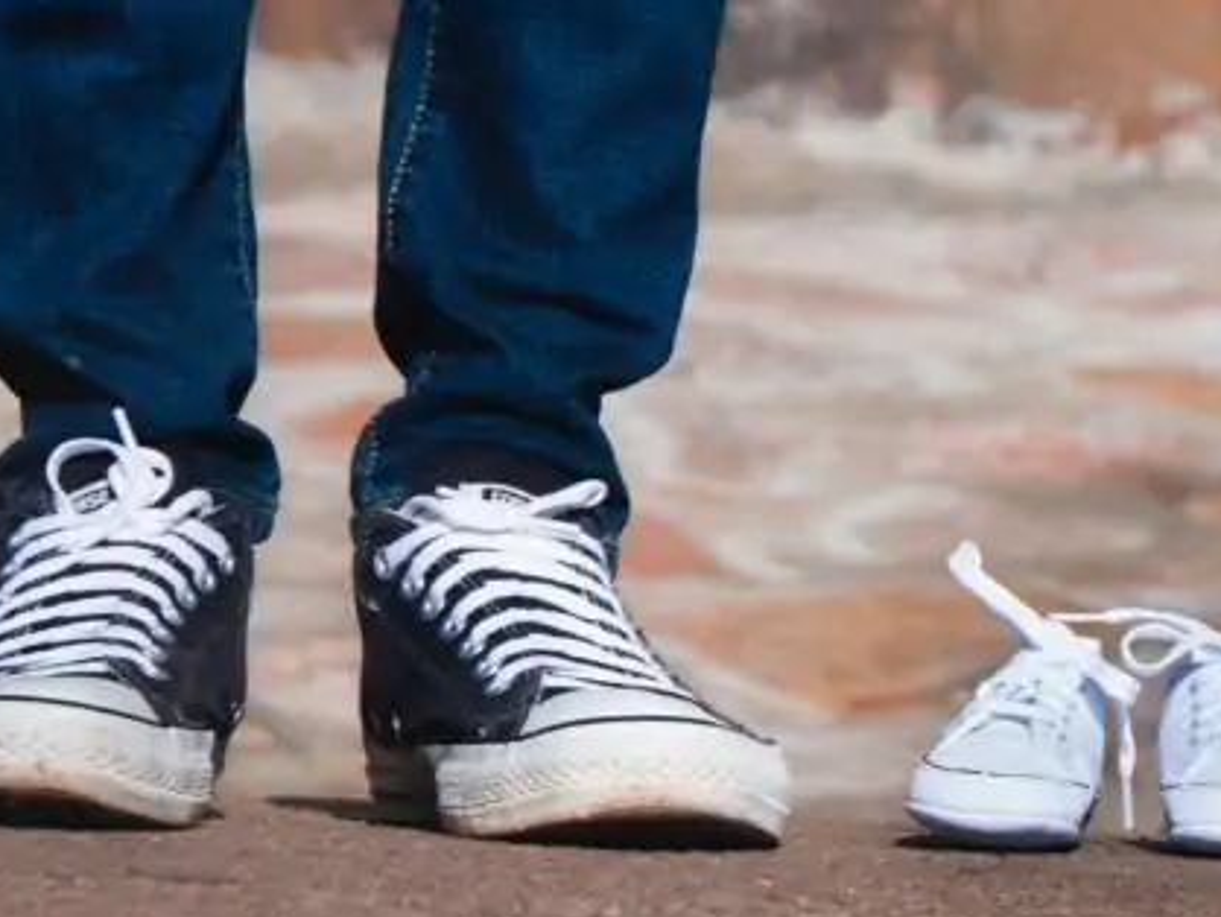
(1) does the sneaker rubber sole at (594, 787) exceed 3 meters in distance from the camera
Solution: nope
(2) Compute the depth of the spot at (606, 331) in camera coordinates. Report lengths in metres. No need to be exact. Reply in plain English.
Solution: About 1.7 meters.
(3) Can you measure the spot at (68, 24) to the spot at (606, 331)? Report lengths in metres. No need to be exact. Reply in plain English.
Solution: Just about 0.2 meters.
